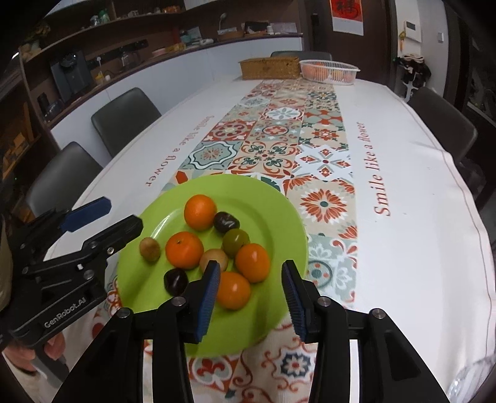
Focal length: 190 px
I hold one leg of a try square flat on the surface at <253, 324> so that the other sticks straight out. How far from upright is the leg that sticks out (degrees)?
15
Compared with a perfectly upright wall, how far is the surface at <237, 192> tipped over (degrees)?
74
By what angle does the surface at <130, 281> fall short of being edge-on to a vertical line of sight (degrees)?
71
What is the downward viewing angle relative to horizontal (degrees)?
47
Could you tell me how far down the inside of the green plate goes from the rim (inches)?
0.6
